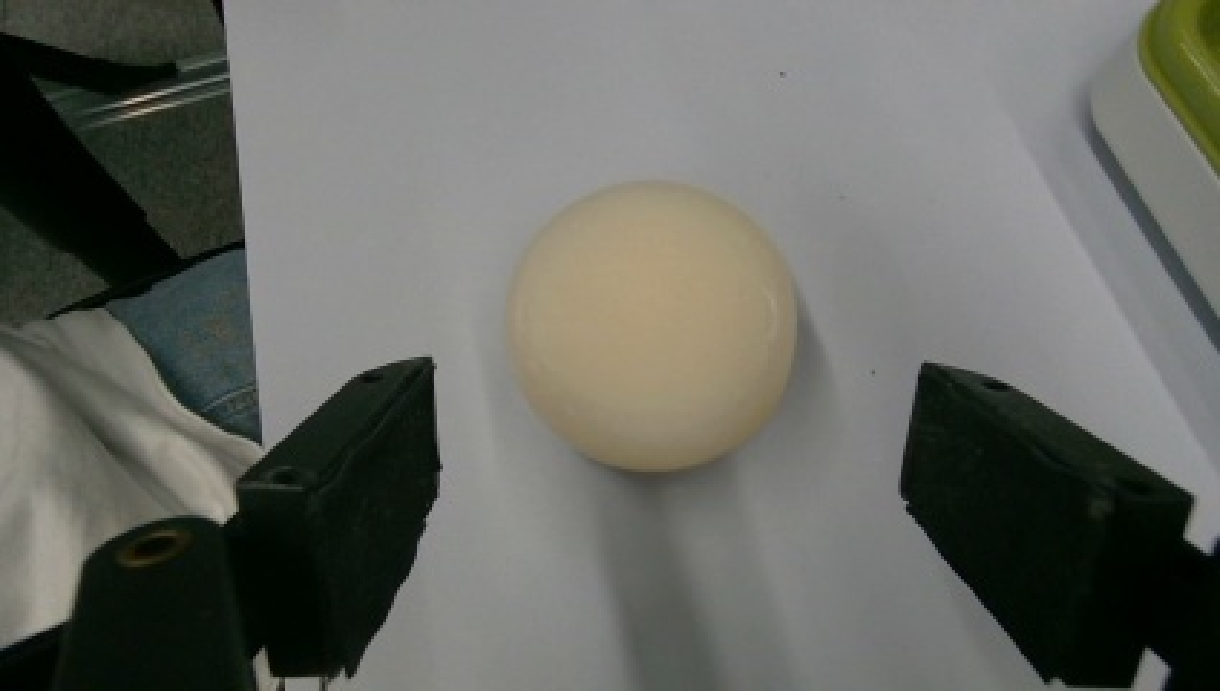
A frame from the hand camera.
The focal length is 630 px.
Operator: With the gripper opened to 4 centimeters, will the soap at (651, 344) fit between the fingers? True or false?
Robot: False
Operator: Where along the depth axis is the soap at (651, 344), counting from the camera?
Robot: 128 millimeters.
